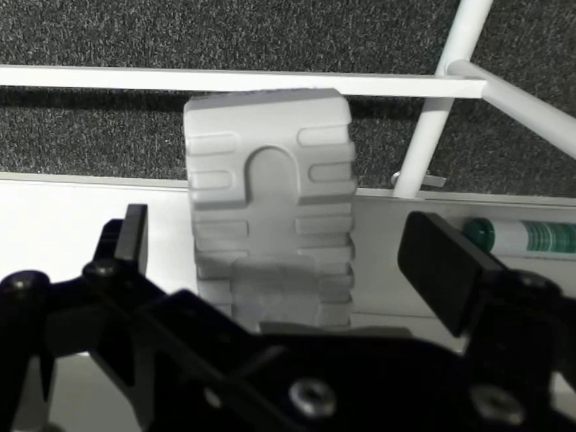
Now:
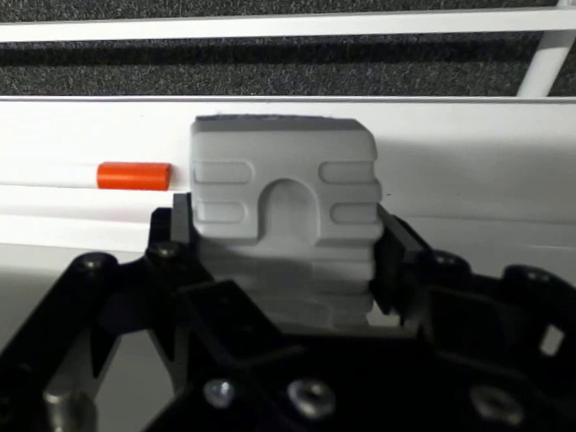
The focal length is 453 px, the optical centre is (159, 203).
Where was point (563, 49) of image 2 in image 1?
[443, 113]
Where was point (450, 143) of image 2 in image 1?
hidden
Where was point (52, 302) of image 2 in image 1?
on the gripper
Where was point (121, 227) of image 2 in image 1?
out of view
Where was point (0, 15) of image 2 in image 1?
out of view
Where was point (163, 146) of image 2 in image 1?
out of view
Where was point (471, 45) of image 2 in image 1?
[368, 104]
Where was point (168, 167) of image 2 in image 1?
out of view
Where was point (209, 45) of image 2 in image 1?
[123, 92]
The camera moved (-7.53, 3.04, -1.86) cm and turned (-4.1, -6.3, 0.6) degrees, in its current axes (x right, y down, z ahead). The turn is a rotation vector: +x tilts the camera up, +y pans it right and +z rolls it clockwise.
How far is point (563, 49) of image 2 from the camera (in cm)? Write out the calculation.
In image 1: (443, 113)
Lens distortion: small
With the camera's turn undone = (443, 113) rotated by (4.1, 6.3, -0.6) degrees = (523, 66)
Disparity in x = 523 − 563 = -40 px
Pixels from centre = 523 − 159 = 364 px
Depth = (focal length × move right − pixels from centre × move ahead) ÷ disparity = (453 × (-7.53) − 364 × (-1.86)) ÷ (-40) = (-3411.09 − (-677.04)) ÷ (-40) = -2734.05 ÷ (-40) = 68.4 cm
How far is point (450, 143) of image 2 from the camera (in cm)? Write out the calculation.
In image 1: hidden, so can't triangulate
Estimated depth ≈ 24.4 cm
